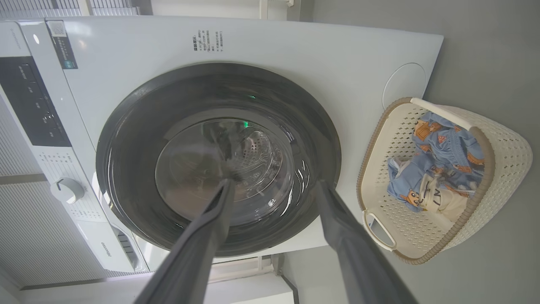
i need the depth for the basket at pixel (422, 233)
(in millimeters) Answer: Estimated at 456 mm.
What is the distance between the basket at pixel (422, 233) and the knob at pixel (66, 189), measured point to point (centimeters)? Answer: That's roughly 75.7 cm.
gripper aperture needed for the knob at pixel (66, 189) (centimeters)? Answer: It's about 5.2 cm across.
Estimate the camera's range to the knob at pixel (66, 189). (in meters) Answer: That's 0.398 m.
